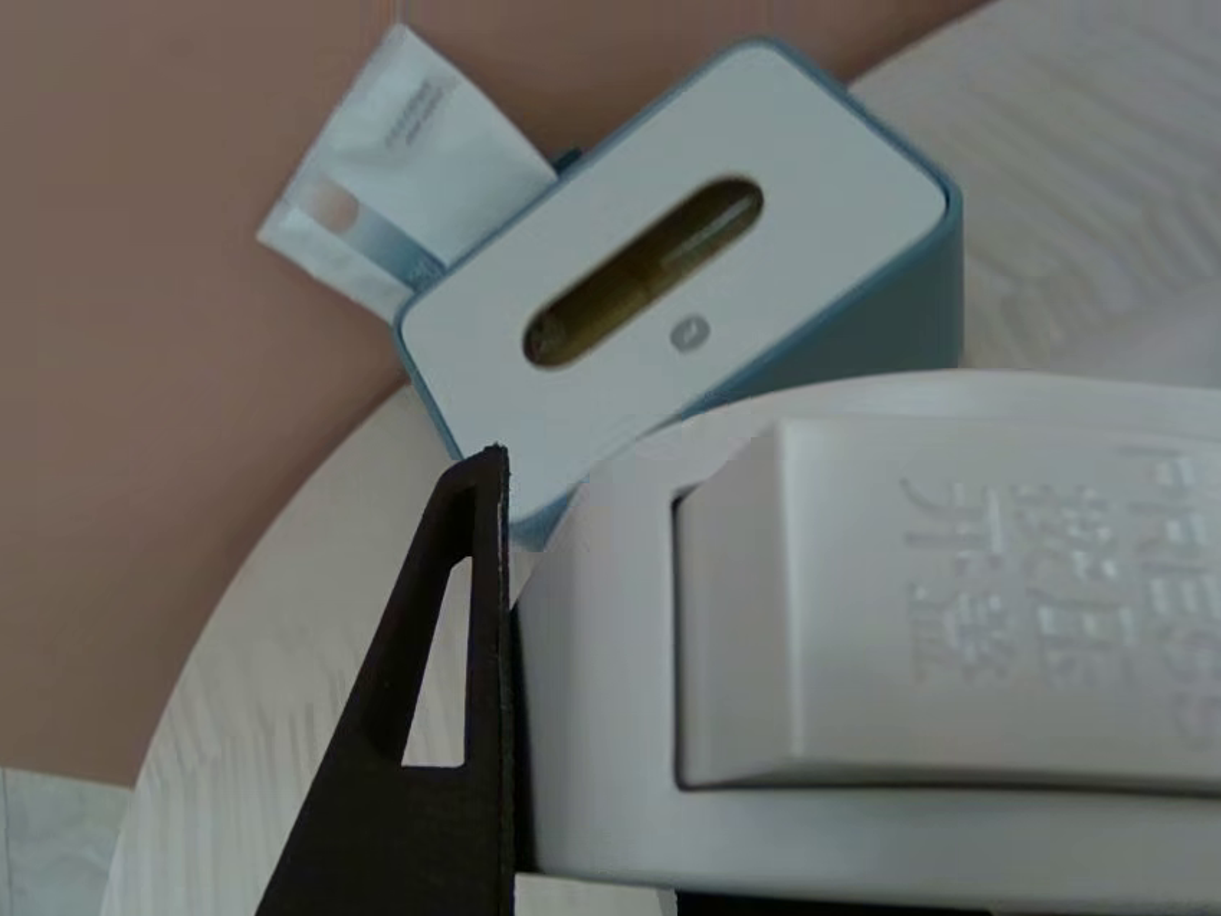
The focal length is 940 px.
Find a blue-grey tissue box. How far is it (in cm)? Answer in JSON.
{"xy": [685, 288], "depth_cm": 30.8}
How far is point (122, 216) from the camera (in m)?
0.357
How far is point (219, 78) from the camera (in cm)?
32.9
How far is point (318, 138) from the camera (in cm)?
36.1
